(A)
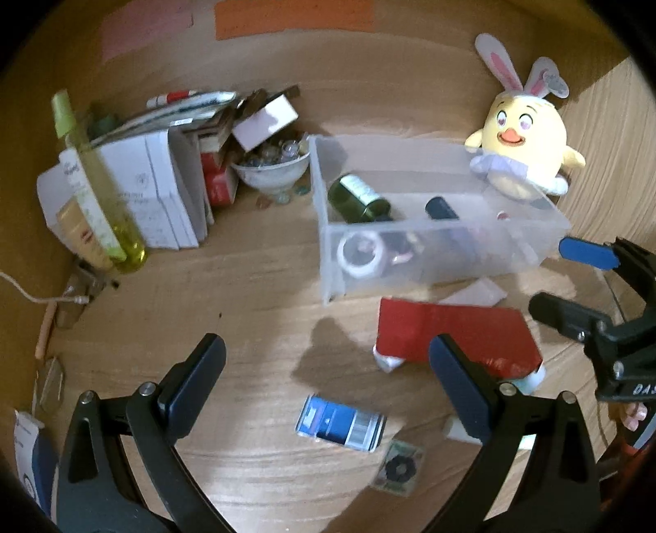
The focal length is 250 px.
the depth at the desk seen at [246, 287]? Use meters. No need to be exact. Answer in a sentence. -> Along the camera's viewing axis, the desk seen at [246, 287] is 0.21 meters out.
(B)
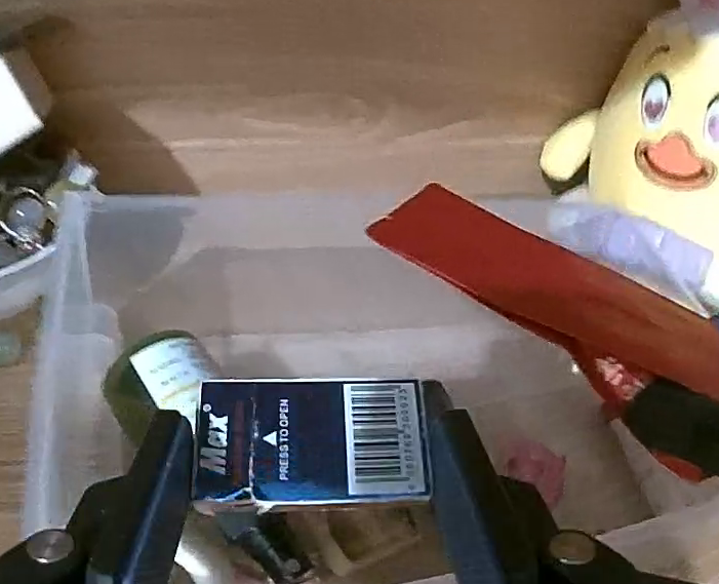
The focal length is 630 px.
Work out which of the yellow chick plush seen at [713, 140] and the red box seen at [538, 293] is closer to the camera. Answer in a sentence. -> Of the yellow chick plush seen at [713, 140] and the red box seen at [538, 293], nearest the camera position is the red box.
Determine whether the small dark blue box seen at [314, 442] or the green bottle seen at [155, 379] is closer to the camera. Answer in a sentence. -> In this photo, of the small dark blue box seen at [314, 442] and the green bottle seen at [155, 379], the one closer to the camera is the small dark blue box.
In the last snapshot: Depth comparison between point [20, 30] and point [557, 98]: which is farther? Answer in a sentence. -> In terms of distance to the camera, between point [20, 30] and point [557, 98] the larger belongs to point [557, 98].
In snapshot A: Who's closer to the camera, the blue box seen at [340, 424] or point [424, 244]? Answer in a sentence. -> Checking the blue box seen at [340, 424] against point [424, 244], the one with less depth is the blue box seen at [340, 424].
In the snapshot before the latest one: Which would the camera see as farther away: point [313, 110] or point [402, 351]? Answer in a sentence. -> As for point [313, 110] and point [402, 351], the farther away is point [313, 110].
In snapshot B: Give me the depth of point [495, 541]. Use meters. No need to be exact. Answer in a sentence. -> Measured from the camera, point [495, 541] is 0.08 meters away.
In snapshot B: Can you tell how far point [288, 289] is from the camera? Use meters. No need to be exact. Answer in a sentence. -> The image puts point [288, 289] at a depth of 0.27 meters.
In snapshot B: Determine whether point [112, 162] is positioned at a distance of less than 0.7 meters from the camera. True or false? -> True.
